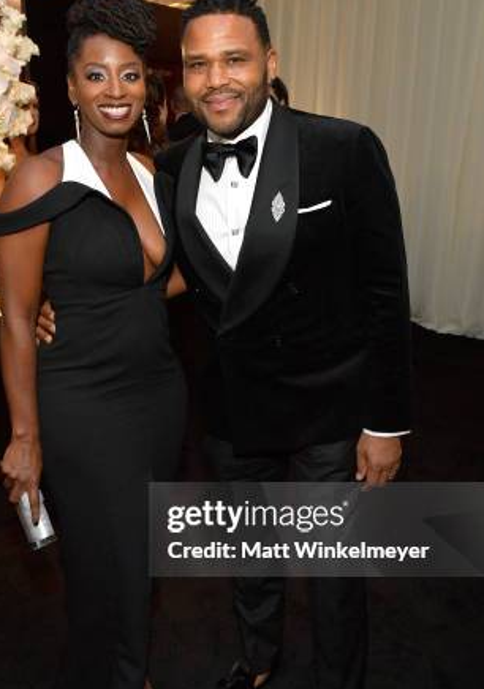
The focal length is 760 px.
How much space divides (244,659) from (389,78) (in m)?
5.55

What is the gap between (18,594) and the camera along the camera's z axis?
2721 millimetres

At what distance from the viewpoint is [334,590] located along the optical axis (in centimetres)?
185

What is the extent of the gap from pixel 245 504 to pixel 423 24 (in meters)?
5.44

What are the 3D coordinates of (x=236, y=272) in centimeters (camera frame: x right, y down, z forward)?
(-1, -16, 173)

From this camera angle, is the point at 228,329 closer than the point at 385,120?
Yes

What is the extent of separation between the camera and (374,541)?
3.15 meters

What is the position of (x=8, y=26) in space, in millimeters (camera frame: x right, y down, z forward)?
(-827, -1128, 2690)

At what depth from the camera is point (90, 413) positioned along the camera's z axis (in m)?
1.73

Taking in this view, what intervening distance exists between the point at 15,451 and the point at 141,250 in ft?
1.79

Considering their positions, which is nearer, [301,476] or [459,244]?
[301,476]

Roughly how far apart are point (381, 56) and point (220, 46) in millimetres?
5350

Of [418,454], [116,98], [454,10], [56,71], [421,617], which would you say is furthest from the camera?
[56,71]

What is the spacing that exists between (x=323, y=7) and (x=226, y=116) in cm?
571

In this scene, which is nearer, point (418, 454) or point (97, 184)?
point (97, 184)

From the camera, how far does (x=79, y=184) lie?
161 cm

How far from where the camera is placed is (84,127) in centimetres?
172

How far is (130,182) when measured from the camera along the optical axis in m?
1.80

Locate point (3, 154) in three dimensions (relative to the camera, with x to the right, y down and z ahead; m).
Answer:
(-0.91, -0.72, 2.87)

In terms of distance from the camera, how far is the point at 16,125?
281 centimetres

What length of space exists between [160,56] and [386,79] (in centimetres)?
254

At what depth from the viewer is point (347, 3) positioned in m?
6.72

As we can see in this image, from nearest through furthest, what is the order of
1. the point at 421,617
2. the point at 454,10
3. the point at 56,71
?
the point at 421,617 < the point at 454,10 < the point at 56,71
